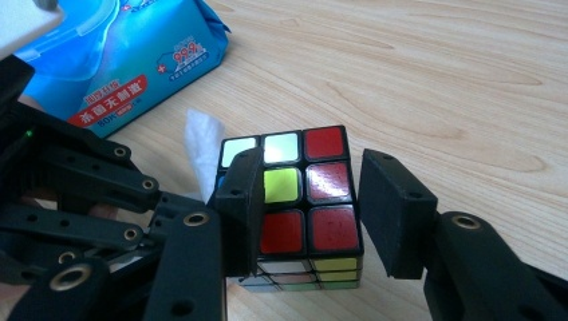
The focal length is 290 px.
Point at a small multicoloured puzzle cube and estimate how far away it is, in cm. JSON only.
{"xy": [310, 256], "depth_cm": 8.6}
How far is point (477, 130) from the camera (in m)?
0.173
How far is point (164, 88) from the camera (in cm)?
23.4
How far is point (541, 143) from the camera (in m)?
0.161
